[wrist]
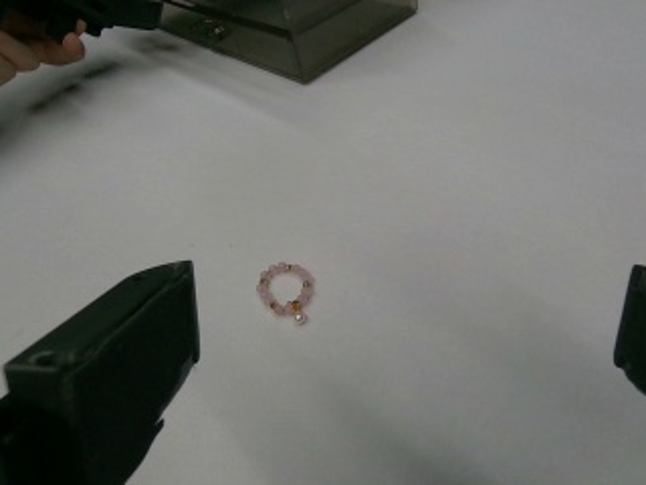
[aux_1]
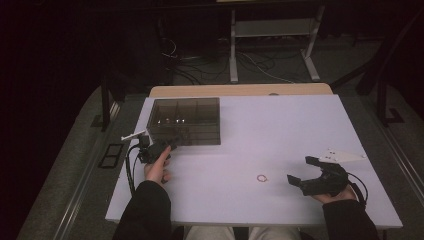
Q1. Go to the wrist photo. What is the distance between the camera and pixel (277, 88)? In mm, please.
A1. 328

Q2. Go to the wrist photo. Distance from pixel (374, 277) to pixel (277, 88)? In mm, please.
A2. 194

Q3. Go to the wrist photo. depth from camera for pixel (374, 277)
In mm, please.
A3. 196

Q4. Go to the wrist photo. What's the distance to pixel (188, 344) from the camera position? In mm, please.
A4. 87

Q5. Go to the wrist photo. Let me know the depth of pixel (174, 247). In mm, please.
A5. 240

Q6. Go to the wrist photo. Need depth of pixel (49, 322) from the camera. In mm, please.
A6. 225

